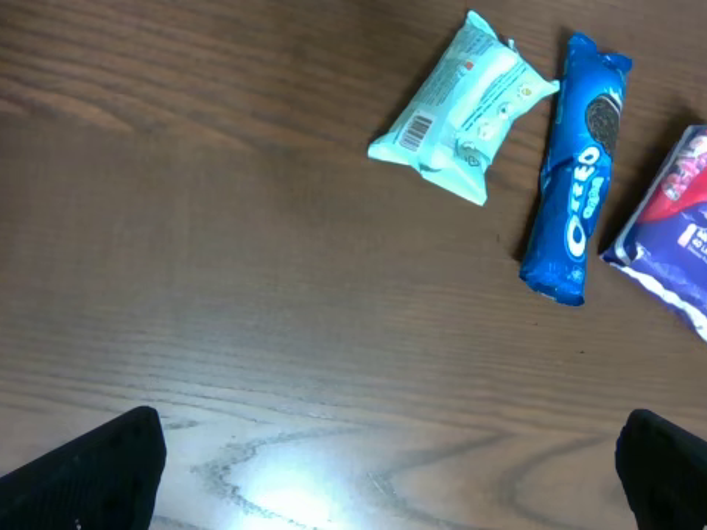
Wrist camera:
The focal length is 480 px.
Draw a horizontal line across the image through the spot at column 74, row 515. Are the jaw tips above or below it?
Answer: In the image, the jaw tips are above the spot at column 74, row 515.
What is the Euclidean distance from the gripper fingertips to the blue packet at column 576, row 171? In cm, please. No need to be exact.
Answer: The distance separating the blue packet at column 576, row 171 from the fingertips is 29 cm.
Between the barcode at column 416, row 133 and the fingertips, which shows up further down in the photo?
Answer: The fingertips are further down in the photo.
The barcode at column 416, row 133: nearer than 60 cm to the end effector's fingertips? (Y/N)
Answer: Y
